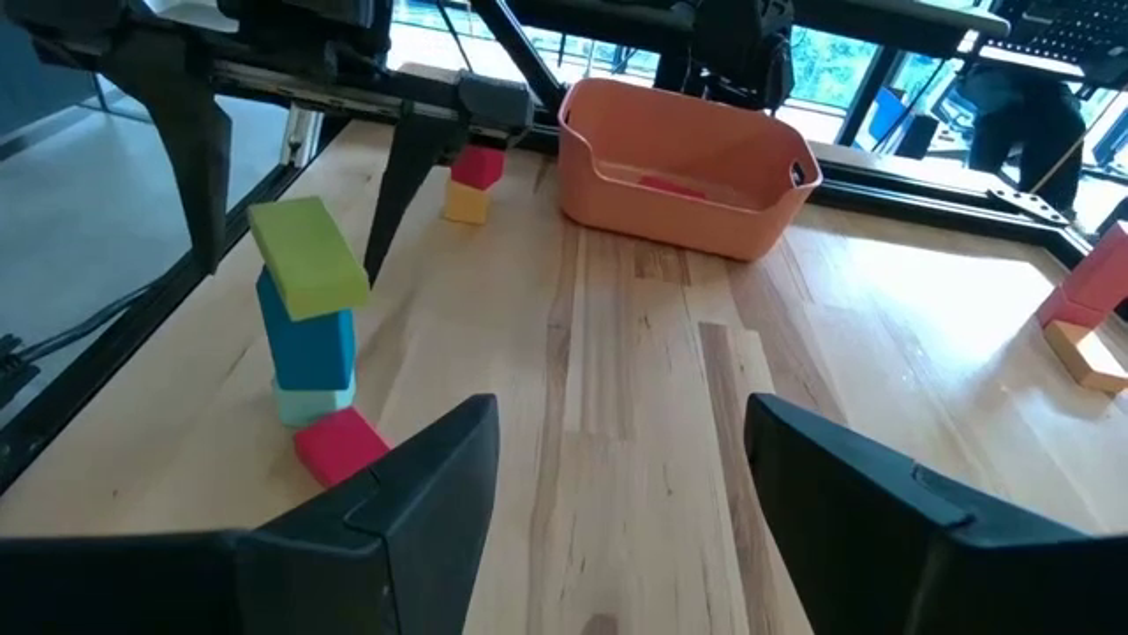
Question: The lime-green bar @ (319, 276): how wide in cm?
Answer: 3 centimetres.

